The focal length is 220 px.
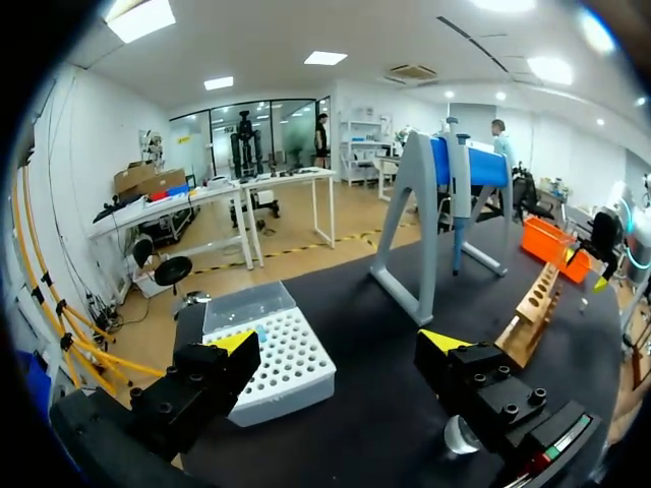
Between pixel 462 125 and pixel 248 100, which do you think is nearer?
pixel 248 100

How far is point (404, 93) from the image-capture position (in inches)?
162.53

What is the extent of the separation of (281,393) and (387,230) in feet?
0.951

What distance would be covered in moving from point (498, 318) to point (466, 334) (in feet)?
0.299

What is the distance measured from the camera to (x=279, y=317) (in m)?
0.246

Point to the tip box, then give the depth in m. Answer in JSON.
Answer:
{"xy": [273, 354], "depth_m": 0.199}

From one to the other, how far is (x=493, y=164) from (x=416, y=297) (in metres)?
0.306

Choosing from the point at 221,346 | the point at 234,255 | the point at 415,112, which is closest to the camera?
the point at 221,346

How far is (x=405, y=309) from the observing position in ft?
1.106

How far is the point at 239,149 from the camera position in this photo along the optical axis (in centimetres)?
251.8

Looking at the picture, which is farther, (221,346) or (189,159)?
(189,159)

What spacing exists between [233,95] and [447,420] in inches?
240.75

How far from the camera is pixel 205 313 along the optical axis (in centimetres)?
27.2

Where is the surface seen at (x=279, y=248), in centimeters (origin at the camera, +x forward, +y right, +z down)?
(213.3, -57.6, -6.1)

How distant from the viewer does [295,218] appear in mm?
2857

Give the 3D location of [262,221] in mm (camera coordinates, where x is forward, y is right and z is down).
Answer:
(2697, -960, -439)

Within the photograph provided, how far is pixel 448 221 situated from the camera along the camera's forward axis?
1404 mm

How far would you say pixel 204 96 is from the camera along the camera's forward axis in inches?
129.99
